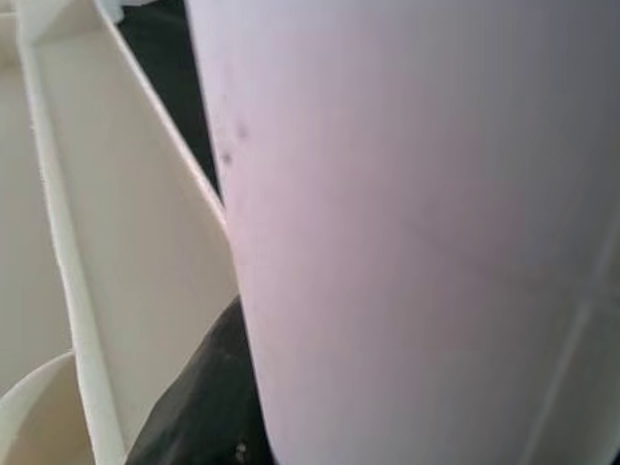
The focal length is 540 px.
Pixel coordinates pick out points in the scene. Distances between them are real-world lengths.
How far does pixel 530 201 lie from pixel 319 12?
0.022 meters

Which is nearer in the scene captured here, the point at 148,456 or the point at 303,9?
the point at 303,9

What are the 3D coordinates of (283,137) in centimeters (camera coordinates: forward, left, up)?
(4.7, 0.2, 0.8)

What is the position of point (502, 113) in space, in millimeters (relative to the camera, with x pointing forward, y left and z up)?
(39, -14, 9)

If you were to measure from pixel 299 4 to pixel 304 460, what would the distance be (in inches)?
1.76

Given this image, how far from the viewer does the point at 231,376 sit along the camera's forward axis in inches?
2.56

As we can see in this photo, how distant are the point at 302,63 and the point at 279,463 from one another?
4.4cm

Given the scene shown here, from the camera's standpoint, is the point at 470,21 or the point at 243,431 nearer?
the point at 470,21

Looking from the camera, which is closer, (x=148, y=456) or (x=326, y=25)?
(x=326, y=25)

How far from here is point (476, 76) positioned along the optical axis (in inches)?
1.50

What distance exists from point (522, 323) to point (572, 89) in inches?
0.86

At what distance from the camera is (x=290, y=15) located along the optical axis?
0.134ft

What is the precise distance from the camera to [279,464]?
2.44 inches

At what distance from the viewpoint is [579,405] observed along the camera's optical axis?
0.175 feet

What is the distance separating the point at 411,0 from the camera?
3.7cm

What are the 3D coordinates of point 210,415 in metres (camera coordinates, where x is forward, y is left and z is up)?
(0.062, 0.011, -0.021)

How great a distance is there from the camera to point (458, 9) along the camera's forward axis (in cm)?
3.6

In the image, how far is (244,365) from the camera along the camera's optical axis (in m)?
0.066

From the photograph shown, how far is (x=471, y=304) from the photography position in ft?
0.158
